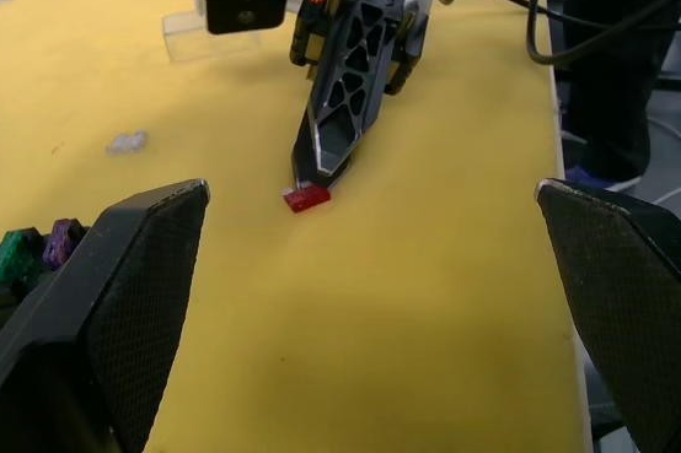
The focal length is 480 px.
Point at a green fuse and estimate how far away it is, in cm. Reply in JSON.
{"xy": [9, 253], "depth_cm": 14.7}
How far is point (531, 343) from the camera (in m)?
0.147
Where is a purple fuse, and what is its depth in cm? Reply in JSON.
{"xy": [60, 237], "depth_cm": 15.0}
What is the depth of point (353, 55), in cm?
22.1
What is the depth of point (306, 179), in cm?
21.1
